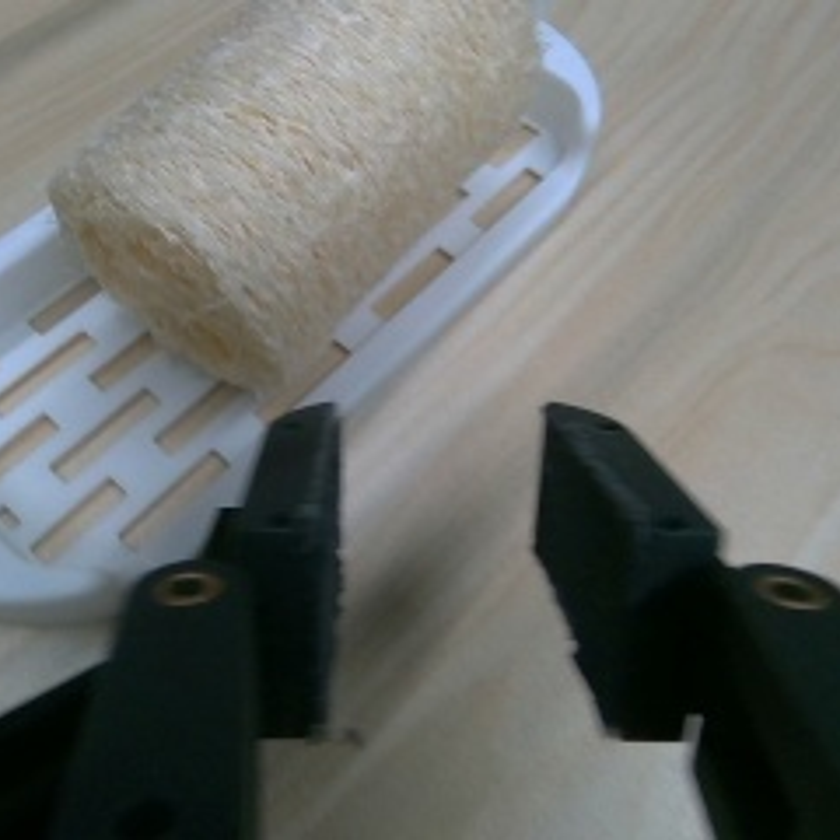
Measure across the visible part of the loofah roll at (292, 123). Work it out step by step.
Actual size ≈ 4.1 cm
Endpoints: (214, 50), (415, 239)
Size in pixels = sqrt((415 - 214)^2 + (239 - 50)^2) = 276 px
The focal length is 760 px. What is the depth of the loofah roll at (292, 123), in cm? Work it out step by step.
Distance from the camera = focal length * actual size / size in pixels = 760 * 4.1 / 276 = 11.3 cm
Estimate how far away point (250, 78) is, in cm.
10.9
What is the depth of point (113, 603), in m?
0.117
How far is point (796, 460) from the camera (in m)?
0.144
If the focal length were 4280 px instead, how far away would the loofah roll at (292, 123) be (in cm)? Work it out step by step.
Distance from the camera = focal length * actual size / size in pixels = 4280 * 4.1 / 276 = 63.6 cm
